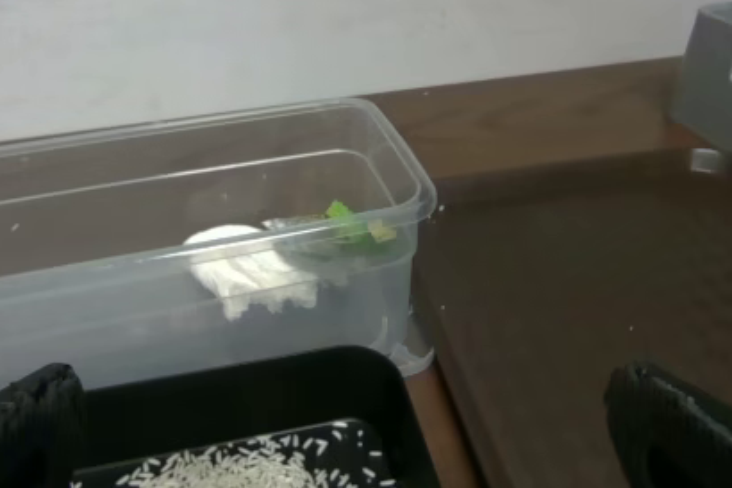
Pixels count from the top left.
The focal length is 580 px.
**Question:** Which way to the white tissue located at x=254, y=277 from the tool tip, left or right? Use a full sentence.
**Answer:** With respect to the fingers, the white tissue located at x=254, y=277 is located on the left.

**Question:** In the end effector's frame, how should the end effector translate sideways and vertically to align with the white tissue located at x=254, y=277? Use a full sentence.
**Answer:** In gripper coordinates, pointing the fingers straight at the white tissue located at x=254, y=277 calls for a shift of 3.9 cm to the left and 7.7 cm down.

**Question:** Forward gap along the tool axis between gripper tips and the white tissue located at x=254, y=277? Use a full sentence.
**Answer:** Measured along the approach axis, the fingertips are short of the white tissue located at x=254, y=277 by 14.4 cm.

